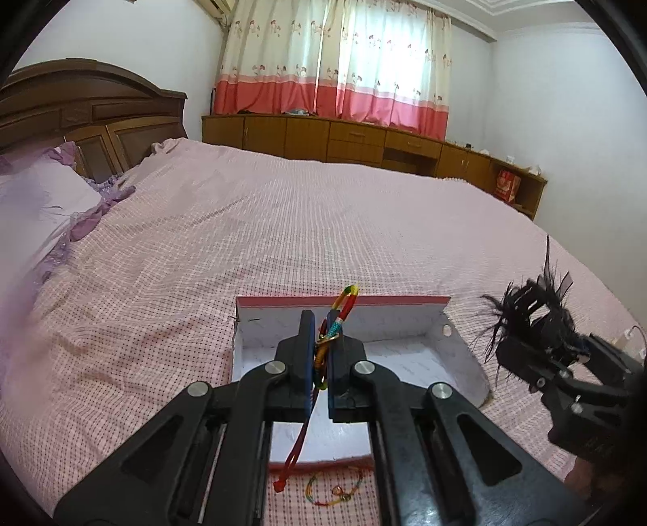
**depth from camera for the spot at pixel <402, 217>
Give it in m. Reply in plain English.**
From the viewpoint of this photo, the spot at pixel <402, 217> is 0.684m away.

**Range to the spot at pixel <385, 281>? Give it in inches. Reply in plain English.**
In camera coordinates, the spot at pixel <385, 281> has a depth of 16.6in.

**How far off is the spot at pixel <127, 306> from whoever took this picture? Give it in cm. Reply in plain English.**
In this image, the depth of the spot at pixel <127, 306> is roughly 27.7cm.

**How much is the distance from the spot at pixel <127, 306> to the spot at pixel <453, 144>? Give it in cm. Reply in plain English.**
In the real scene, the spot at pixel <127, 306> and the spot at pixel <453, 144> are separated by 248.5cm, point to point.

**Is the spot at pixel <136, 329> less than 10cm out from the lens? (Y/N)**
N

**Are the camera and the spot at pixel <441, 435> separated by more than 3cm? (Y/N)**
Y

